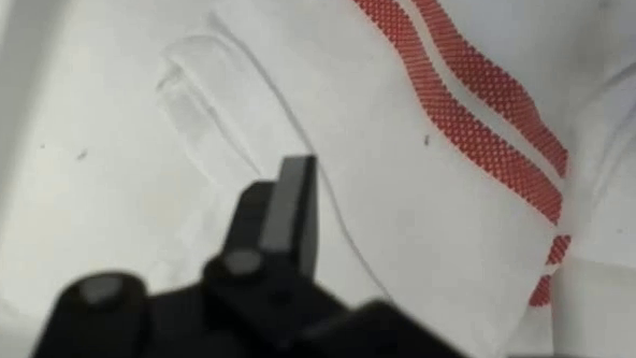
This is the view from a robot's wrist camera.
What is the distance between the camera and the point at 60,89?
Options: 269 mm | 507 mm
269 mm
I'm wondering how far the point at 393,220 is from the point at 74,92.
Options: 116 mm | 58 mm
116 mm
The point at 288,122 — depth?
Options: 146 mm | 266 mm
266 mm
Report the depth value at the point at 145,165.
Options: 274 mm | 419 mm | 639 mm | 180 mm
274 mm
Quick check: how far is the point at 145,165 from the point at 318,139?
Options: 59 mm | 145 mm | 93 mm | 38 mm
59 mm
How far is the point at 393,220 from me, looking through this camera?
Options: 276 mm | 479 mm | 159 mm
276 mm
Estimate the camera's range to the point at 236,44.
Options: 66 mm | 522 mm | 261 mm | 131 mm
261 mm
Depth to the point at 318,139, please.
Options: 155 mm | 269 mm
269 mm
